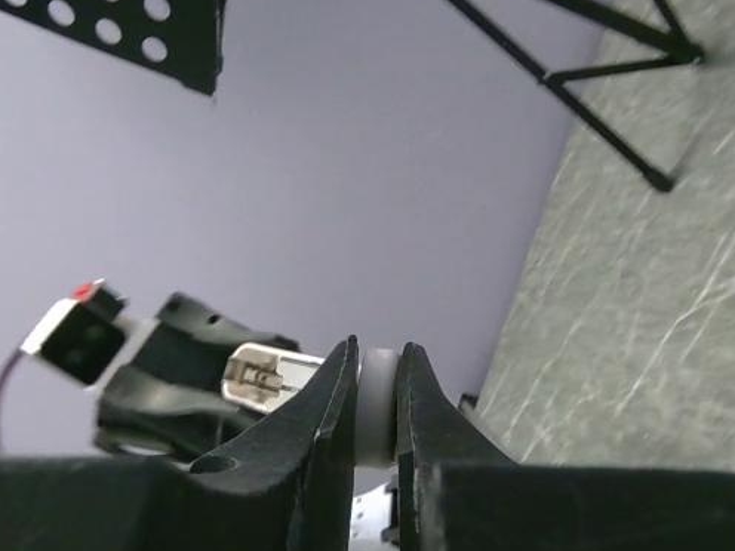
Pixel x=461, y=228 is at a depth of 0.829 m.
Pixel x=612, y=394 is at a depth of 0.528 m.
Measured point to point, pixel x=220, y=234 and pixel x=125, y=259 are 0.126 m apart.
